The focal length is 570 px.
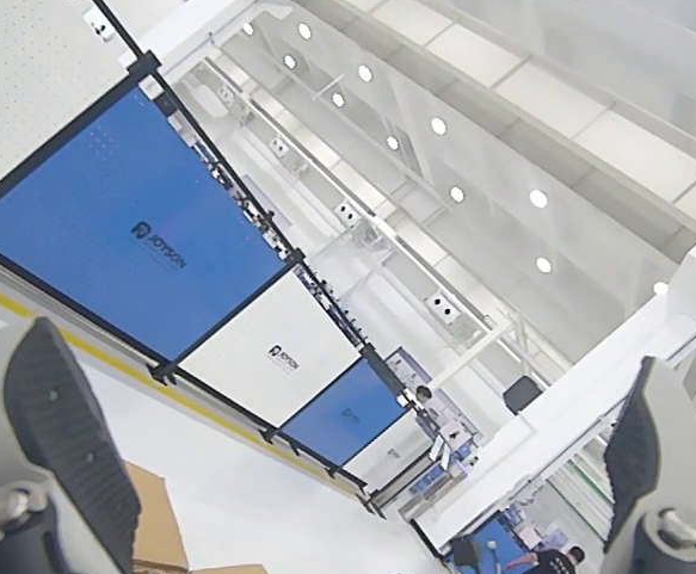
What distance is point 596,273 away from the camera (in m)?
9.859

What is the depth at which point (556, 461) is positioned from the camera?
297.95 inches

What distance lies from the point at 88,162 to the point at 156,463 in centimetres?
140.3

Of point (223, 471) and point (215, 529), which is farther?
point (223, 471)

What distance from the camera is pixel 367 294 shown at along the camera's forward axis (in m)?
11.014

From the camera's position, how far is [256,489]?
358.6cm

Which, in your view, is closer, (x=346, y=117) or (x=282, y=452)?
(x=282, y=452)

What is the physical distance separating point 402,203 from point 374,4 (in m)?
3.816

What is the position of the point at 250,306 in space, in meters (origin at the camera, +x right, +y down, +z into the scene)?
(-0.606, 0.120, 3.578)

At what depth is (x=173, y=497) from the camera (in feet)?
8.382

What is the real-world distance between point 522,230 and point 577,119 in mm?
2536

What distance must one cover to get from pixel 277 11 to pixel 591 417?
10362 mm

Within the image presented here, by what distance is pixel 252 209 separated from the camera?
315.1 centimetres

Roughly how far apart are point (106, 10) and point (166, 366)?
2013 millimetres

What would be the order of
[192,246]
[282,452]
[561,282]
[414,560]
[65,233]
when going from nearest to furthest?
[65,233], [192,246], [282,452], [414,560], [561,282]

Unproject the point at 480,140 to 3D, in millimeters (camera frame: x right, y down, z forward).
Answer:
(2369, -2613, 10353)

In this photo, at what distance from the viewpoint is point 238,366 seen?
3873mm

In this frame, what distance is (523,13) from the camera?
970.9cm

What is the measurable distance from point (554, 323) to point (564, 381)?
261.9cm

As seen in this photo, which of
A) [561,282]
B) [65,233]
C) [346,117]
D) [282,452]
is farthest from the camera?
[346,117]

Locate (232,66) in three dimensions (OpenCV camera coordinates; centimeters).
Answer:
(-255.6, -488.7, 1293.5)

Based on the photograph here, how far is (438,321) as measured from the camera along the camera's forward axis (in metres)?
10.479

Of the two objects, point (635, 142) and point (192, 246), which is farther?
point (635, 142)
